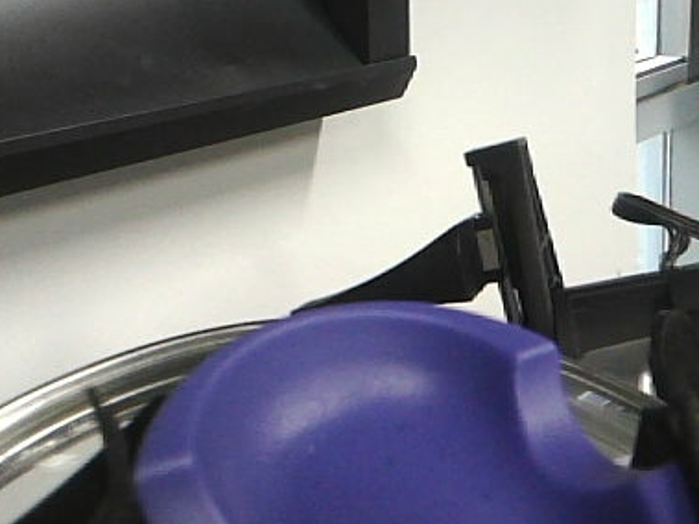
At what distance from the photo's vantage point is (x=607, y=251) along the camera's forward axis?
82.9 centimetres

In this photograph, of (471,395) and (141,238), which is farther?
(141,238)

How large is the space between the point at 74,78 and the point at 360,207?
235 millimetres

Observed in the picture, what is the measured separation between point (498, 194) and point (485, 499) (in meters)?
0.198

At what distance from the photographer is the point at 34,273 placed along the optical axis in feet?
1.456

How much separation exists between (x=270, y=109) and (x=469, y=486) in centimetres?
36.1

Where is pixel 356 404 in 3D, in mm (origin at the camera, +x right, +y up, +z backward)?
(1, -16, -106)

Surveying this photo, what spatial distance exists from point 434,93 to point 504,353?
52.7 centimetres

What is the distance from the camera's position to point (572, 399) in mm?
192

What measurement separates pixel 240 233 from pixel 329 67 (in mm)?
111

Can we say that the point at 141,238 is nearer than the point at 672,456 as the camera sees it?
No

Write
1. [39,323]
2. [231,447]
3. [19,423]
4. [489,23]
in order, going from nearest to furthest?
1. [231,447]
2. [19,423]
3. [39,323]
4. [489,23]

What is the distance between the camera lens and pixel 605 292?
0.950 ft

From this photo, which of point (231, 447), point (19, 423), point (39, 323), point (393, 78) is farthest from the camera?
point (393, 78)

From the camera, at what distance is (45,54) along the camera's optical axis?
0.387 m

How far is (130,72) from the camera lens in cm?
40.7

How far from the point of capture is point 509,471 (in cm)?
9.9

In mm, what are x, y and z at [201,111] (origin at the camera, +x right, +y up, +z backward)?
(-66, 68, -412)

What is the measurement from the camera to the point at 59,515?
3.56 inches

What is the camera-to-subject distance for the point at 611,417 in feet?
0.618

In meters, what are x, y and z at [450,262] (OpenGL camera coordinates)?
(0.034, 0.000, -0.301)

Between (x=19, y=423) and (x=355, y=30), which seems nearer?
(x=19, y=423)

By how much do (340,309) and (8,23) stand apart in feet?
1.053
